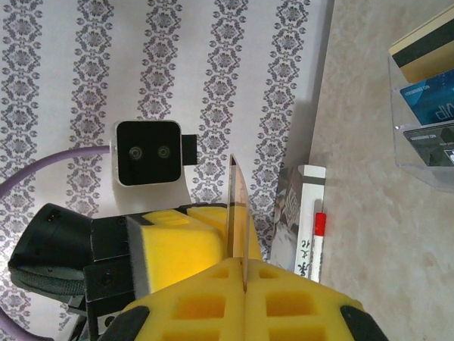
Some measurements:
In its own frame, the gripper should go toward the tan-gold credit card at column 441, row 45 by 5.6 inches right and 2.2 inches up.
Counting only the direction the gripper points, the tan-gold credit card at column 441, row 45 is ahead of the jaw tips by 6.1 inches.
